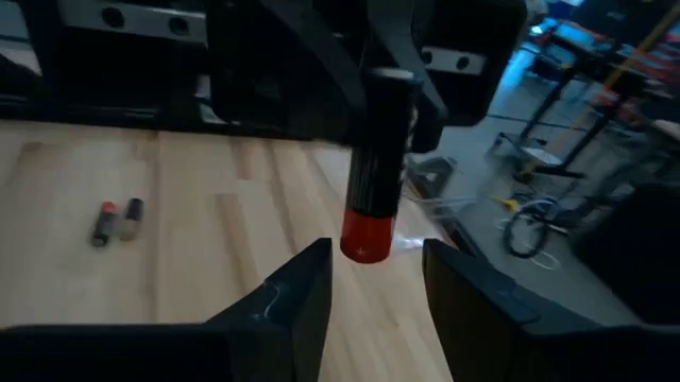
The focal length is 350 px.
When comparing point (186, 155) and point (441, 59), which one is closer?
point (441, 59)

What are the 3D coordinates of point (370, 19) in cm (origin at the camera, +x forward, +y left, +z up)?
(10.2, -0.8, 5.2)

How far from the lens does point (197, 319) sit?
0.306 metres

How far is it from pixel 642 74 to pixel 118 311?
323.4 cm

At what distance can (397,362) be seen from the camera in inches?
13.30

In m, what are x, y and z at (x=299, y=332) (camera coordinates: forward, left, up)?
(0.063, 0.008, -0.025)

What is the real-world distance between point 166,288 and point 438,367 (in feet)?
0.907

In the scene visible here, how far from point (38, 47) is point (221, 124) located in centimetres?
41.3

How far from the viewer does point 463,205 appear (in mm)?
547

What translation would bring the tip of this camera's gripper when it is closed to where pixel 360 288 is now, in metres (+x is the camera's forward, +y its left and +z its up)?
(0.281, -0.010, -0.088)

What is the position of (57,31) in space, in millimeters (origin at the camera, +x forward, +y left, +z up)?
(113, 94, 54)

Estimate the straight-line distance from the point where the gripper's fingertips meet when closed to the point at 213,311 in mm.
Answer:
261

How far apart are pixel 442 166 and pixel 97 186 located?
1.623 ft

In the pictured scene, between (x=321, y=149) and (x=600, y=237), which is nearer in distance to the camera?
(x=321, y=149)

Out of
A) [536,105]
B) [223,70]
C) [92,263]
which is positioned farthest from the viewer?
[536,105]

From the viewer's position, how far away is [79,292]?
29.1 centimetres

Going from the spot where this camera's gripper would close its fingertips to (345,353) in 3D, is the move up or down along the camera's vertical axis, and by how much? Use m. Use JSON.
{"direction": "down", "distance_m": 0.134}

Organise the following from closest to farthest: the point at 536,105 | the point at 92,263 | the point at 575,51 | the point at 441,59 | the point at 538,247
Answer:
the point at 441,59
the point at 92,263
the point at 538,247
the point at 575,51
the point at 536,105

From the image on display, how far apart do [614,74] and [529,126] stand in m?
1.011

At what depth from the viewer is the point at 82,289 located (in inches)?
11.57

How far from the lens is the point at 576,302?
1846 millimetres

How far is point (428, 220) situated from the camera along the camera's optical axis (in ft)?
1.722

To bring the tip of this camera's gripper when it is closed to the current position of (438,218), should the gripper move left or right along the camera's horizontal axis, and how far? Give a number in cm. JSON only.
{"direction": "right", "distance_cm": 13.6}

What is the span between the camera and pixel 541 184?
110.68 inches

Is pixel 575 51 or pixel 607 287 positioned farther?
pixel 575 51

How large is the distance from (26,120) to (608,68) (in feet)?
9.664

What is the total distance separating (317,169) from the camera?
1.750 ft
